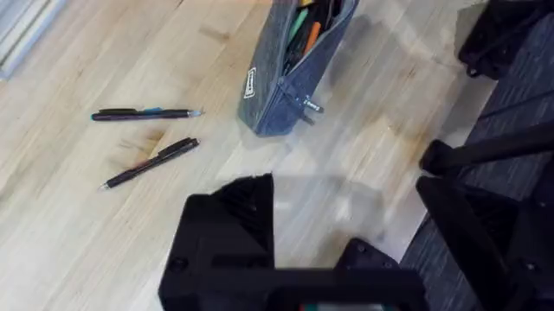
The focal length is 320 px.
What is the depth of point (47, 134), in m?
0.423
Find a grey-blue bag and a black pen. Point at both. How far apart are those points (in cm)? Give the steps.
Grey-blue bag: pixel (275, 100), depth ≈ 35.6 cm
Black pen: pixel (183, 146), depth ≈ 41.8 cm
Gap in the image plane ≈ 13.1 cm
Depth gap = 41.8 − 35.6 = 6.2 cm
Straight-line distance = √(gap in the image plane² + depth gap²) = √(13.1² + 6.2²) = 14.5 cm
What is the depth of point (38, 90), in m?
0.430
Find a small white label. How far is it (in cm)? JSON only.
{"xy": [251, 79], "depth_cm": 39.6}
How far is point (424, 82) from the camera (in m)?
0.451
